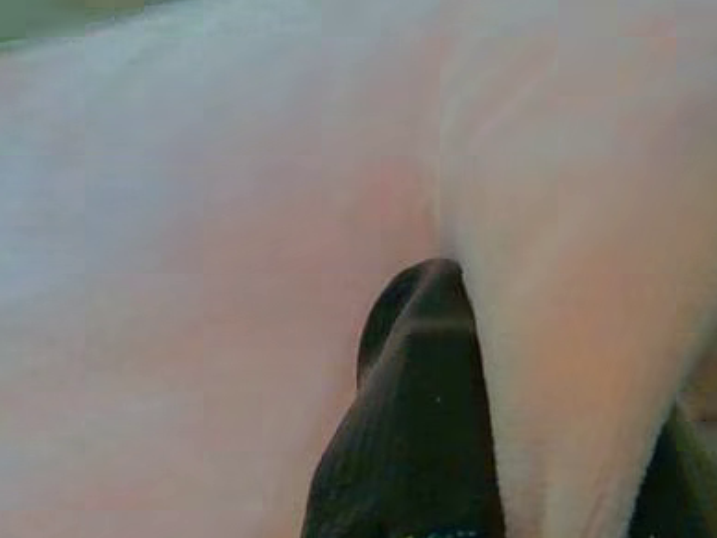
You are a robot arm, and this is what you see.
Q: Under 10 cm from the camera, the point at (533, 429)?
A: Yes.
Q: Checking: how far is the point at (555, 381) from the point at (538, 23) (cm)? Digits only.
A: 7.0
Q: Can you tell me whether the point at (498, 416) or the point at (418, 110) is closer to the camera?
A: point at (498, 416)
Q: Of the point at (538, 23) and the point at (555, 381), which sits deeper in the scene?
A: point at (538, 23)
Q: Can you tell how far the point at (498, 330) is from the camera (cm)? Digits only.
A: 6.5
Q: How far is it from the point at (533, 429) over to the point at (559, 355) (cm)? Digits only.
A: 0.7
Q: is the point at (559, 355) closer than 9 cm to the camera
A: Yes.
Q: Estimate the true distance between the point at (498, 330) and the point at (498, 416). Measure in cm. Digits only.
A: 0.8
